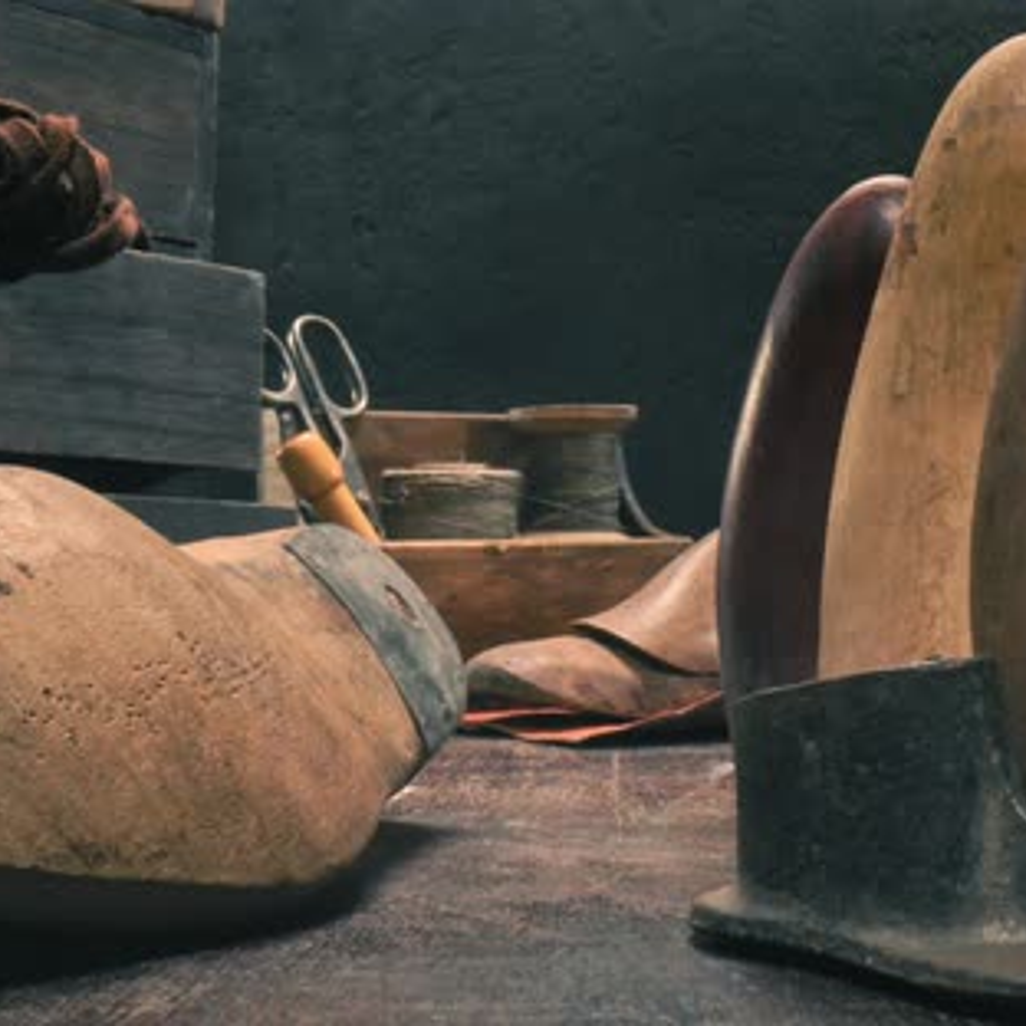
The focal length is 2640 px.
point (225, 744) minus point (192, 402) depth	-353 mm
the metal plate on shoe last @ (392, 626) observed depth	728 mm
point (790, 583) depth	679 mm
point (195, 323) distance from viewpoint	937 mm
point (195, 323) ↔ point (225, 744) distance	374 mm
